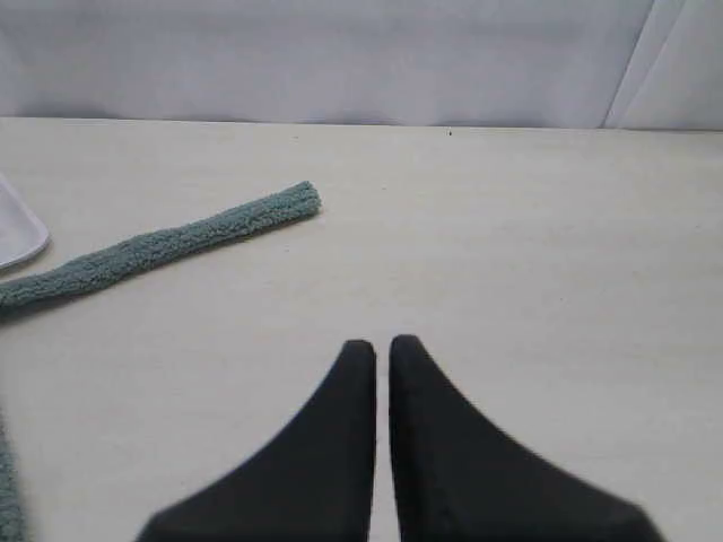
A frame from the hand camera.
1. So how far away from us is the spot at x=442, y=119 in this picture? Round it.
71 cm from the camera.
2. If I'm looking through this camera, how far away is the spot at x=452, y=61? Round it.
Approximately 67 cm.
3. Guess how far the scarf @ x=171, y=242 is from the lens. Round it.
45 cm.
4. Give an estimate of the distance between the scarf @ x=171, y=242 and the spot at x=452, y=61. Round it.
Around 41 cm, point to point.
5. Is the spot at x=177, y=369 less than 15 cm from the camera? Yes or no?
No
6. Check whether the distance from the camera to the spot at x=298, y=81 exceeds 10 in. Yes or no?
Yes
